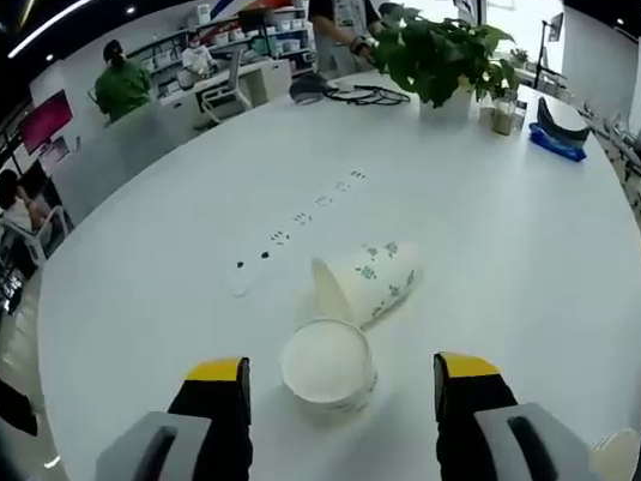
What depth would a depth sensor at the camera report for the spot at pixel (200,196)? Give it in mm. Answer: 436
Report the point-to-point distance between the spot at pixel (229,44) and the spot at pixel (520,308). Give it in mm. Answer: 5600
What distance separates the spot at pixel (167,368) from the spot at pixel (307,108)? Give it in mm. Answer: 738
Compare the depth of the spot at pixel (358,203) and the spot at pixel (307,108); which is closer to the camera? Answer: spot at pixel (358,203)
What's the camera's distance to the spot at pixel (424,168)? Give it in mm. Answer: 394
